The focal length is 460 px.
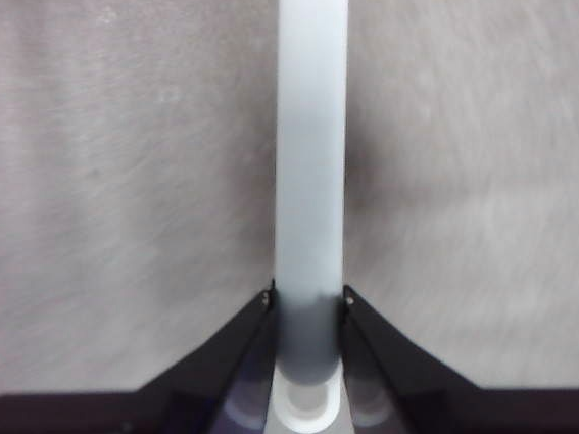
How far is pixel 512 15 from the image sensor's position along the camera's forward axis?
1.027 feet

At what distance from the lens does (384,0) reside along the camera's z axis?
319mm

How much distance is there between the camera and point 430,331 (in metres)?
0.261

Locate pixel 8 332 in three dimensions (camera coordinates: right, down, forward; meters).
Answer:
(-0.155, 0.064, 0.265)

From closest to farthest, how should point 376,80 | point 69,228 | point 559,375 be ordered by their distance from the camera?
point 559,375, point 69,228, point 376,80

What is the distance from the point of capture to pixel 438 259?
0.889ft

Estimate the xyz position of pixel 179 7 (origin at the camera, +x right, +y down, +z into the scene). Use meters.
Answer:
(-0.076, -0.144, 0.321)

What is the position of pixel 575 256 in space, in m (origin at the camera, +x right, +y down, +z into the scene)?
(0.169, 0.024, 0.270)

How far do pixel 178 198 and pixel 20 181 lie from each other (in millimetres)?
96

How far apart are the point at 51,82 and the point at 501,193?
29.5 cm

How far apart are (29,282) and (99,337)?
0.174ft

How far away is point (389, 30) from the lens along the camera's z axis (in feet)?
1.027

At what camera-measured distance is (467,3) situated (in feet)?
1.039

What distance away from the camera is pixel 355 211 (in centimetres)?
28.0

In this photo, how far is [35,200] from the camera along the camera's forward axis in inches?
11.26

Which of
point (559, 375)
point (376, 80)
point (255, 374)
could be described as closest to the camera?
point (255, 374)

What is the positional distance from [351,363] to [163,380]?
0.150ft

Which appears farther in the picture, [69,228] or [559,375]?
[69,228]

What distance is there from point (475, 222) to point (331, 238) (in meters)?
0.191

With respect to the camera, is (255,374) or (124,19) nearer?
(255,374)

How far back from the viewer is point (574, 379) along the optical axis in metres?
0.253

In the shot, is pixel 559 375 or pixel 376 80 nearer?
pixel 559 375

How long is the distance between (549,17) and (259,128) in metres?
0.215
